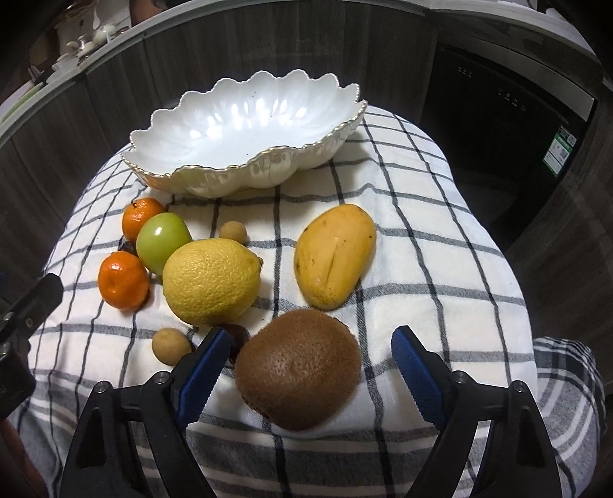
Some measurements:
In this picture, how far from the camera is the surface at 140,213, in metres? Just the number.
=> 0.170
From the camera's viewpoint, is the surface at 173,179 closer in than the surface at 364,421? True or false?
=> False.
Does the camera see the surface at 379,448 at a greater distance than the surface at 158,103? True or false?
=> False.
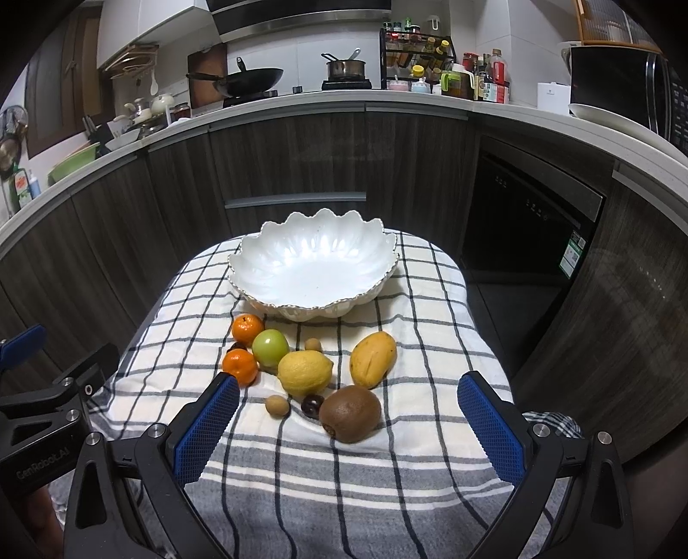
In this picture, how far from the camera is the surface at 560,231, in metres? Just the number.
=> 0.391
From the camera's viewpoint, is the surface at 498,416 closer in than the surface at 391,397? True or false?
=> True.
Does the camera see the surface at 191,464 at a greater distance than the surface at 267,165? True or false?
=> False.
